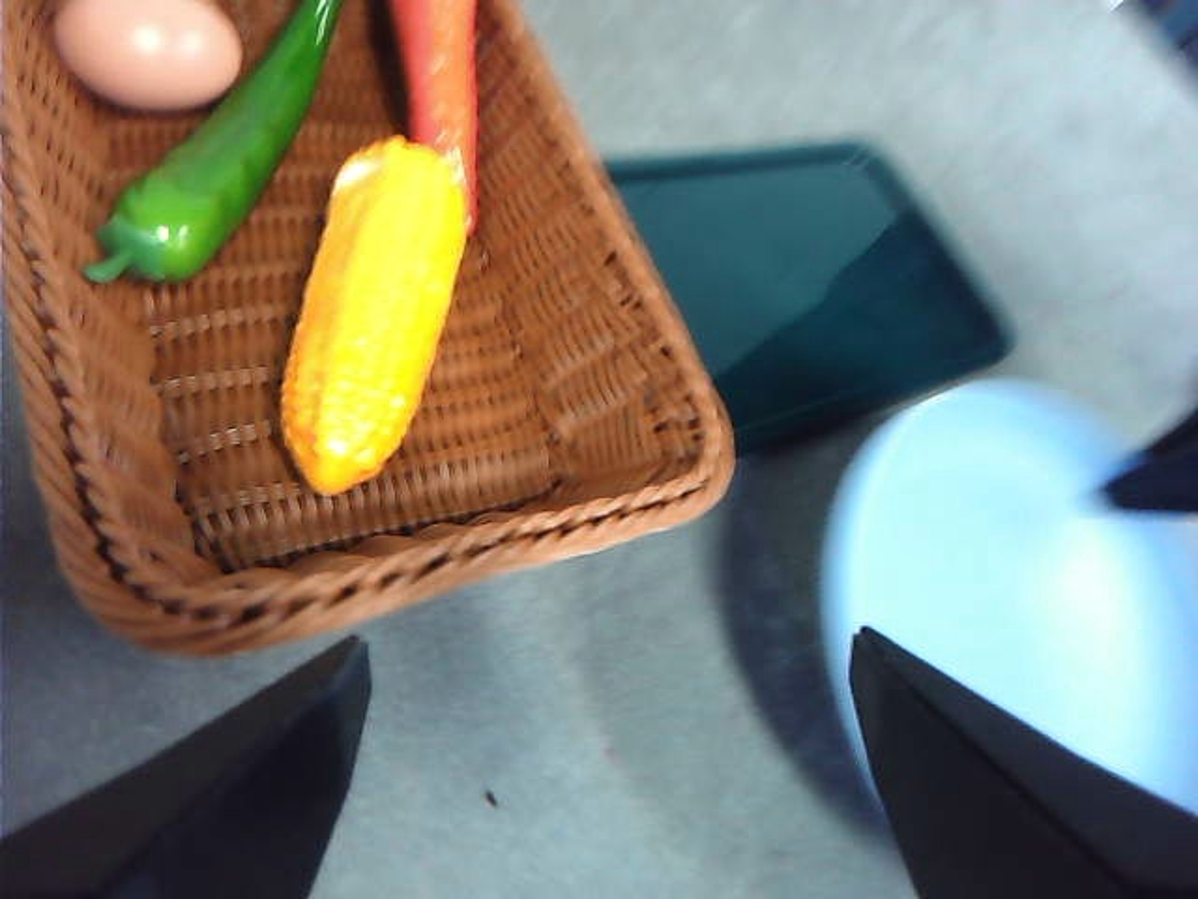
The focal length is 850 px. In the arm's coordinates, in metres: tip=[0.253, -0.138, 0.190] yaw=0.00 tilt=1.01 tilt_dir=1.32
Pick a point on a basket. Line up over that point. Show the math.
Basket: at (618, 405)
Where the gripper would land: (412, 856)
Error right in the image ≈ 0.046 m
Error up in the image ≈ 0.144 m
Image right, in the arm's axes = (cos(yaw), sin(yaw)) = (cos(0.00), sin(0.00)) = (1.000, 0.000)
Image up, in the arm's axes = (-sin(yaw), cos(yaw)) = (0.000, 1.000)
Move = error right * image right + error up * image up = 0.046 * (1.000, 0.000) + 0.144 * (0.000, 1.000) = (0.046, 0.144) m
Target = tip + move = (0.253, -0.138) + (0.046, 0.144) = (0.299, 0.006) m
Distance to move = sqrt(0.046^2 + 0.144^2) = 0.151 m
Lined up to begin with (within 0.02 m)? 0.151 >= 0.02, so no
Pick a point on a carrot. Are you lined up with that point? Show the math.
Carrot: at (440, 83)
Where the gripper would land: (412, 856)
Error right in the image ≈ -0.037 m (measured parallel to the ground, though from here the point appears right of the landing spot)
Error up in the image ≈ 0.267 m
Image right, in the arm's axes = (cos(yaw), sin(yaw)) = (cos(0.00), sin(0.00)) = (1.000, 0.000)
Image up, in the arm's axes = (-sin(yaw), cos(yaw)) = (0.000, 1.000)
Move = error right * image right + error up * image up = -0.037 * (1.000, 0.000) + 0.267 * (0.000, 1.000) = (-0.037, 0.267) m
Target = tip + move = (0.253, -0.138) + (-0.037, 0.267) = (0.216, 0.129) m
Distance to move = sqrt((-0.037)^2 + 0.267^2) = 0.270 m
Lined up (within 0.02 m)? 0.270 >= 0.02, so no
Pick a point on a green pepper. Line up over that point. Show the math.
Green pepper: at (214, 160)
Where the gripper would land: (412, 856)
Error right in the image ≈ -0.104 m
Error up in the image ≈ 0.198 m
Image right, in the arm's axes = (cos(yaw), sin(yaw)) = (cos(0.00), sin(0.00)) = (1.000, 0.000)
Image up, in the arm's axes = (-sin(yaw), cos(yaw)) = (0.000, 1.000)
Move = error right * image right + error up * image up = -0.104 * (1.000, 0.000) + 0.198 * (0.000, 1.000) = (-0.104, 0.198) m
Target = tip + move = (0.253, -0.138) + (-0.104, 0.198) = (0.149, 0.060) m
Distance to move = sqrt((-0.104)^2 + 0.198^2) = 0.224 m
Lined up to begin with (within 0.02 m)? 0.224 >= 0.02, so no
